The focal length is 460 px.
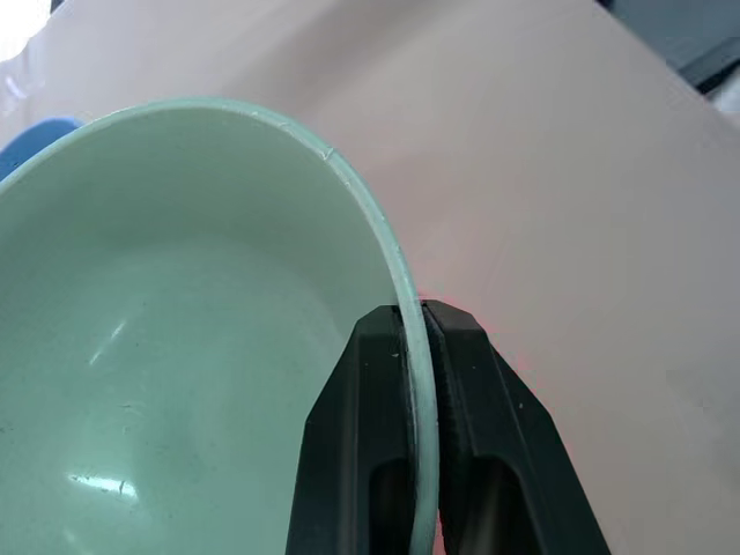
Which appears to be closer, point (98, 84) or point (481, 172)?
point (481, 172)

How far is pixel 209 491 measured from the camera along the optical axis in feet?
0.402

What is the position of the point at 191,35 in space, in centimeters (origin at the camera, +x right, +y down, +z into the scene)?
(-14.1, -19.3, 35.7)

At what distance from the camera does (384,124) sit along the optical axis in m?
0.243

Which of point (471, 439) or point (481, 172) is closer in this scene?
point (471, 439)

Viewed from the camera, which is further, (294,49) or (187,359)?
(294,49)

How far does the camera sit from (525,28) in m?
0.219

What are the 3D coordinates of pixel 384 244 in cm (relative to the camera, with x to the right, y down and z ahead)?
(0.2, -0.6, 7.8)

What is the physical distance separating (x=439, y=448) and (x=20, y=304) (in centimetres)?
13.2

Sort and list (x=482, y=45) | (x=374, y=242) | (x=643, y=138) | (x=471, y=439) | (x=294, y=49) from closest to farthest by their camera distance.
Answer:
(x=471, y=439) < (x=374, y=242) < (x=643, y=138) < (x=482, y=45) < (x=294, y=49)

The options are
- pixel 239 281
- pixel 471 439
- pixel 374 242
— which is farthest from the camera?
pixel 239 281

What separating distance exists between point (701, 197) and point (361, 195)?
14.9 cm

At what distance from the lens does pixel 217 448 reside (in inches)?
4.87

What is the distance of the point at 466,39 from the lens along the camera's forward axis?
0.768 feet

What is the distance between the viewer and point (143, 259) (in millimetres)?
135

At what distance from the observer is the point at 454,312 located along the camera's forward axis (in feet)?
0.261

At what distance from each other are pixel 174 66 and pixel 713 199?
36.4 cm

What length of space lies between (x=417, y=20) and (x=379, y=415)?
0.832 ft

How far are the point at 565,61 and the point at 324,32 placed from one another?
0.153 meters

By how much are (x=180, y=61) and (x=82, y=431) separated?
1.025 ft

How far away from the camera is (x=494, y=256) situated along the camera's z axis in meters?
0.193

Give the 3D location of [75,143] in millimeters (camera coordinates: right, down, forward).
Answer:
(-72, -34, 111)

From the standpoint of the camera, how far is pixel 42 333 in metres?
0.136
